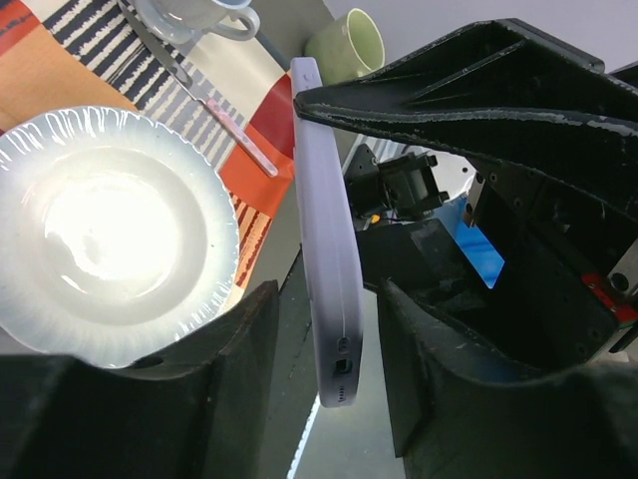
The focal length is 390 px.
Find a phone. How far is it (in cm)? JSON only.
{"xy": [324, 200], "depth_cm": 10.7}
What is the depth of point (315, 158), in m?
0.120
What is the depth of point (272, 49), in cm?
49.1
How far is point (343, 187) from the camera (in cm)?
11.2
